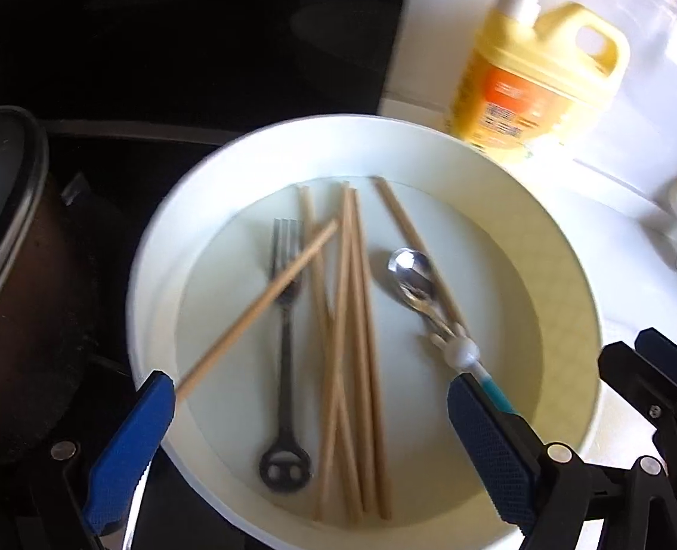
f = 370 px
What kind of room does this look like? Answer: A kitchen
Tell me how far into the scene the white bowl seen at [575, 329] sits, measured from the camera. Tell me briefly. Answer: 21.7 cm or so.
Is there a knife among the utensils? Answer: No, none is visible
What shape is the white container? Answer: Round
